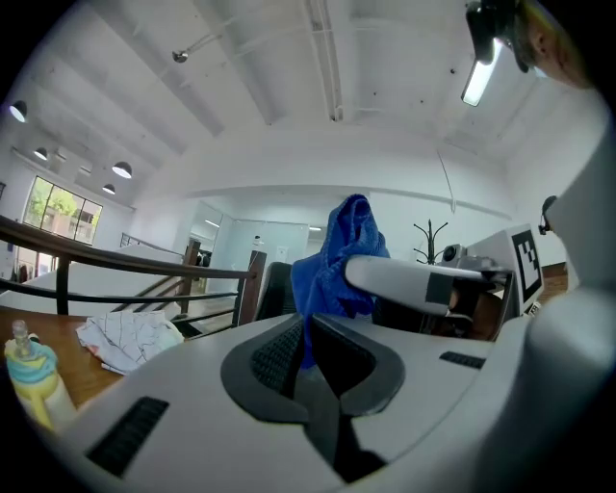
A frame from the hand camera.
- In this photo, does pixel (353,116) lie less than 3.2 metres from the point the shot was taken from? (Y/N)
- Y
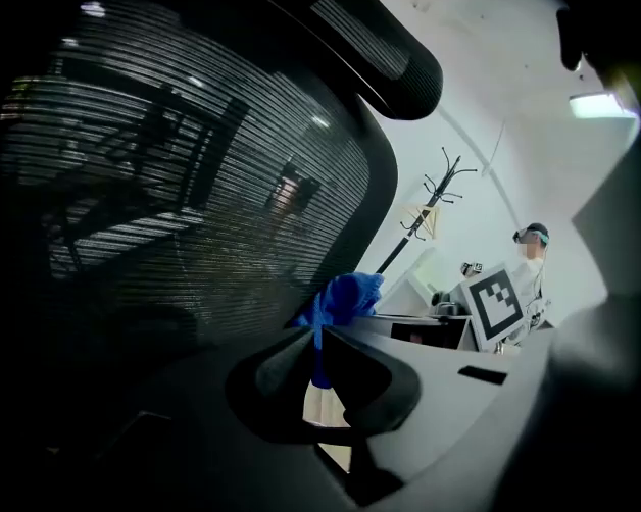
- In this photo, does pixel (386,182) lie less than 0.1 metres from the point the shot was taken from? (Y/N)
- N
